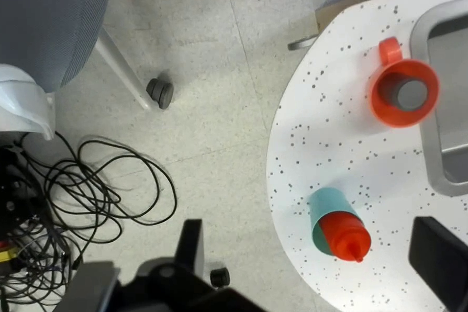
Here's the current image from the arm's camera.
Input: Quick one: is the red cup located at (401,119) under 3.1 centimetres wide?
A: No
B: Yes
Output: A
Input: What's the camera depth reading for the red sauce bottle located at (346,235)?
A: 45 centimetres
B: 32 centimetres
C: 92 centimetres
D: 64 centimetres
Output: B
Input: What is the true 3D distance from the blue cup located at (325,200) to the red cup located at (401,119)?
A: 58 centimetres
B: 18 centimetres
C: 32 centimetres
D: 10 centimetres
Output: D
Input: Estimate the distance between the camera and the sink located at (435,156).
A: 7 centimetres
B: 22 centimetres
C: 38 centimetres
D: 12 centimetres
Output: C
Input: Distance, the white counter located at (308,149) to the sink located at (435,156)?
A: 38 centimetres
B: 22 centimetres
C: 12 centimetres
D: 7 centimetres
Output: C
